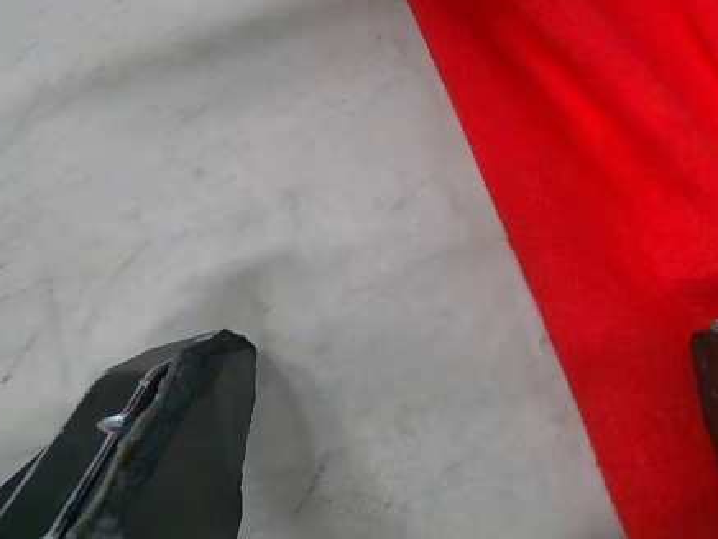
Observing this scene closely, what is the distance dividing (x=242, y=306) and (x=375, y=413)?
0.03 m

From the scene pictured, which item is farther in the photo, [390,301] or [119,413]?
[390,301]

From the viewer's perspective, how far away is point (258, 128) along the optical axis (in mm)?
124

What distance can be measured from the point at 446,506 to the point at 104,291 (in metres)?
0.07

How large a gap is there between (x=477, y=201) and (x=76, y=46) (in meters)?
0.09

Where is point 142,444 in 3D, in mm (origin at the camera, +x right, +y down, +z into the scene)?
(-22, 18, 68)

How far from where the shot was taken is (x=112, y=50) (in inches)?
5.20

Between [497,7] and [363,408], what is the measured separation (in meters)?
0.08

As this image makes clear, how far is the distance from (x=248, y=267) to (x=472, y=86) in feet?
0.18

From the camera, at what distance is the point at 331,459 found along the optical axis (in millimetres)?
100

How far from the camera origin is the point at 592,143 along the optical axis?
11.1 cm

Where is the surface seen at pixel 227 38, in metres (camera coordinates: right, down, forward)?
(-0.026, -0.046, 0.131)

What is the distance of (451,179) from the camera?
0.12 metres

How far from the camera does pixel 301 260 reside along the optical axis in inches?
4.49

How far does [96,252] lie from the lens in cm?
11.9

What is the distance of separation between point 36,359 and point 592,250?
0.10 metres

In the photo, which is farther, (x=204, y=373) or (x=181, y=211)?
(x=181, y=211)

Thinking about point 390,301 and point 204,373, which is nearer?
point 204,373

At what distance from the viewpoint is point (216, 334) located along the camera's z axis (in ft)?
0.32

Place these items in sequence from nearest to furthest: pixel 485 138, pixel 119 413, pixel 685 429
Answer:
pixel 119 413 < pixel 685 429 < pixel 485 138

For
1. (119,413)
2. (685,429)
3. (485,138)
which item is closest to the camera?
(119,413)

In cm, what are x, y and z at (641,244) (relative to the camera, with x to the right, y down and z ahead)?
(4.8, -0.4, 10.5)

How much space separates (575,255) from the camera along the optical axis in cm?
10.7
